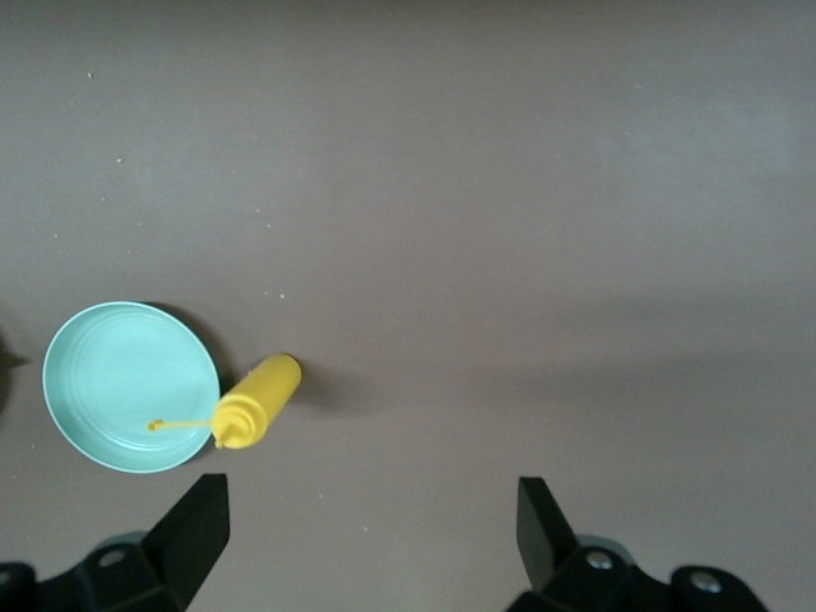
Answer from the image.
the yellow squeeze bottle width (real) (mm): 43
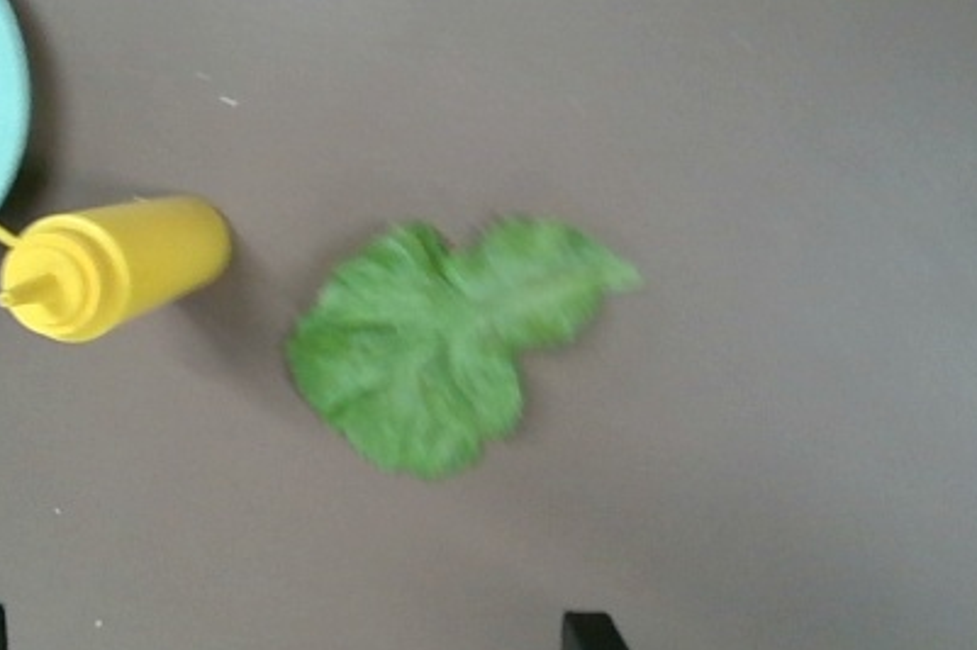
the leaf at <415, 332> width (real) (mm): 96
